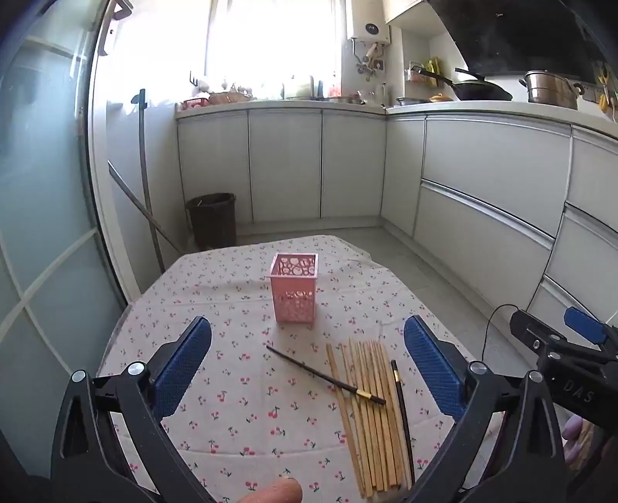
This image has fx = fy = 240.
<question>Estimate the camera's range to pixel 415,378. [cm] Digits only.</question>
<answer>28.8</answer>
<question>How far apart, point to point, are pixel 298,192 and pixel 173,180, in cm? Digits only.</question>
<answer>70.7</answer>
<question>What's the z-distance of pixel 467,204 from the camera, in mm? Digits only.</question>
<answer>753</answer>
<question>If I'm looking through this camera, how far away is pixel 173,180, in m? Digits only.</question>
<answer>1.049</answer>
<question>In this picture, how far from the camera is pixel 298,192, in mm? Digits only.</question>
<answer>1342</answer>
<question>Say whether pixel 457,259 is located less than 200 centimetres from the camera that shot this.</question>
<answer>yep</answer>
